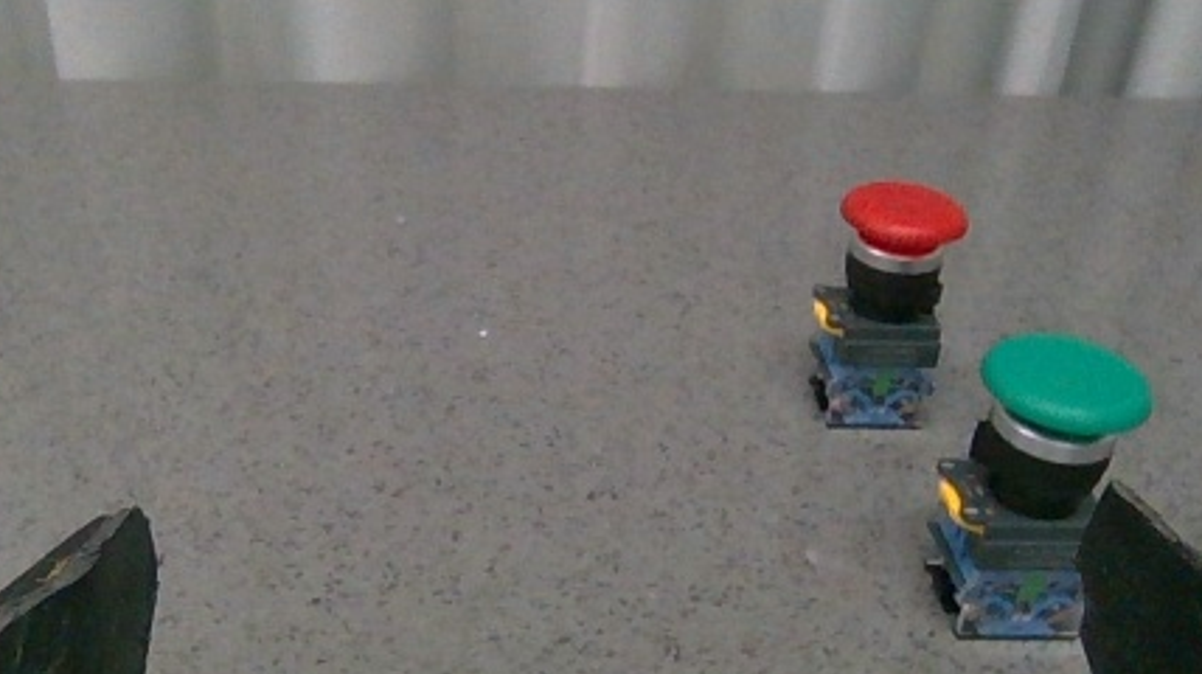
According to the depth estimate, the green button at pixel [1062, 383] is 26cm from the camera.
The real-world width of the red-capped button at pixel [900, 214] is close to 4cm.
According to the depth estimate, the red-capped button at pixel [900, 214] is 34cm from the camera.
